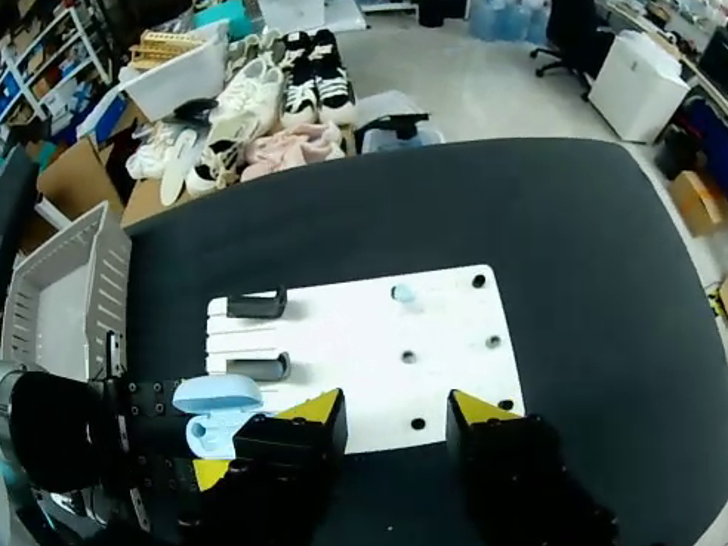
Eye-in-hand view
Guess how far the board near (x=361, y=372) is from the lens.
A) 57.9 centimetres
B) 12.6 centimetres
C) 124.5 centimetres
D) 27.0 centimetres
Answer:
D
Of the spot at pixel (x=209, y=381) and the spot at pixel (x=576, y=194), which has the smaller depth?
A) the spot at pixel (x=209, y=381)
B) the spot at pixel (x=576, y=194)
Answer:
A
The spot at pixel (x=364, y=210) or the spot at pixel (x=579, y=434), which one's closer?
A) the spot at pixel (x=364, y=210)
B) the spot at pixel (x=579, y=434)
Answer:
B
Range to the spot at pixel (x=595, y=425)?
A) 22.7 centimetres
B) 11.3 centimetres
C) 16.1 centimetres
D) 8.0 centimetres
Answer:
A
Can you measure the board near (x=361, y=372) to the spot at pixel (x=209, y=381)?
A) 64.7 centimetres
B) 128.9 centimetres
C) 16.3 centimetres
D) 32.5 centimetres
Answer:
C
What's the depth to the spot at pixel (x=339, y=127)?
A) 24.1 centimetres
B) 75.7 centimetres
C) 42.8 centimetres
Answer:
B
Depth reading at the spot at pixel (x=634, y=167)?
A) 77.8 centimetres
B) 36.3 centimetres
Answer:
B
